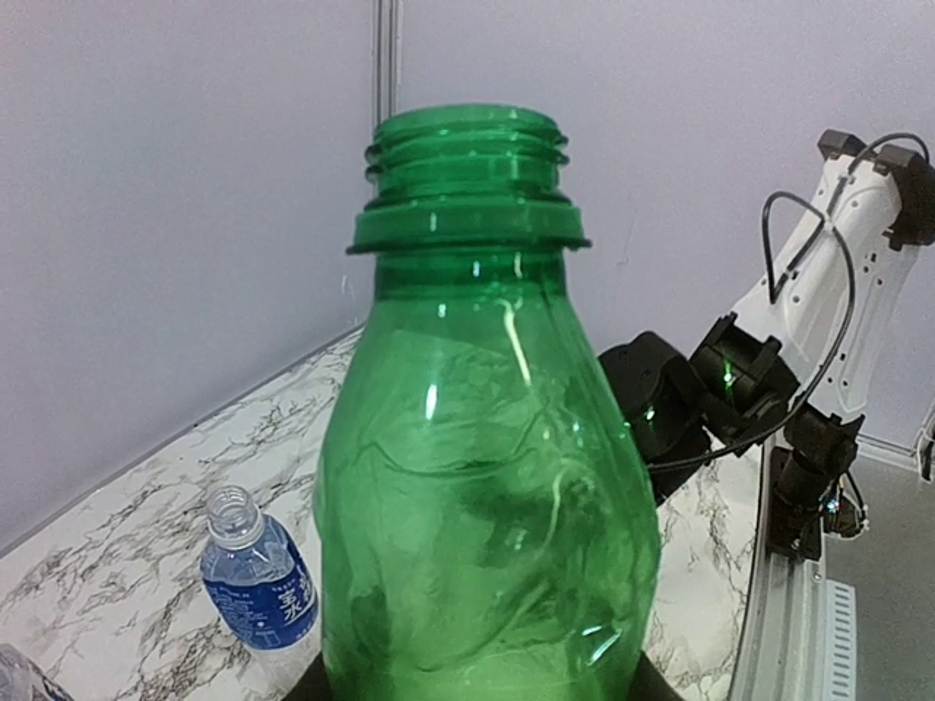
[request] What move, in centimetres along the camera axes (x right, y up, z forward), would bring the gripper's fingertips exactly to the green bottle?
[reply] 0.0, 3.7, -4.2
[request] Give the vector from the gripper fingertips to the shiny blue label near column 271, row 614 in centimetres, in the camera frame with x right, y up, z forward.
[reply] -12.1, -9.5, 15.2
